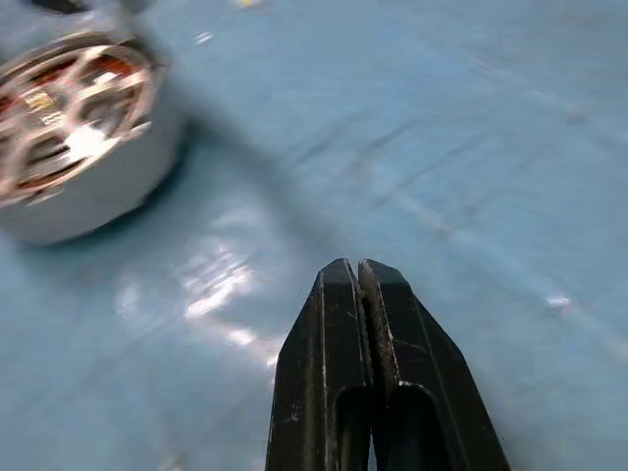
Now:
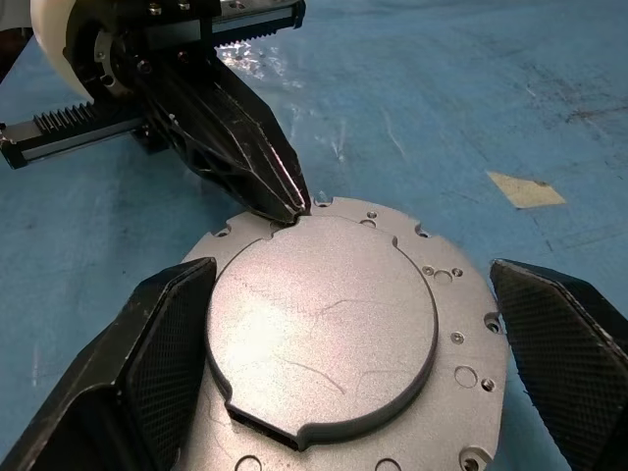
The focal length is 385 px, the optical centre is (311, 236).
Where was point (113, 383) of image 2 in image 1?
on the gripper
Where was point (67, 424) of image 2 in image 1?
on the gripper
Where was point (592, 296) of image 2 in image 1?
on the gripper
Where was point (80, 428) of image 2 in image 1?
on the gripper
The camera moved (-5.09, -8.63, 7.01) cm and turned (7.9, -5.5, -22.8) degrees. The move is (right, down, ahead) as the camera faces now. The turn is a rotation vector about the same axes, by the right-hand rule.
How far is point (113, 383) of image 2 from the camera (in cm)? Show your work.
Match in image 1: it moves with the camera, so can't triangulate
Estimated depth ~ 5.7 cm
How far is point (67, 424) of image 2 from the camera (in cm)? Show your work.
Match in image 1: it moves with the camera, so can't triangulate
Estimated depth ~ 5.3 cm
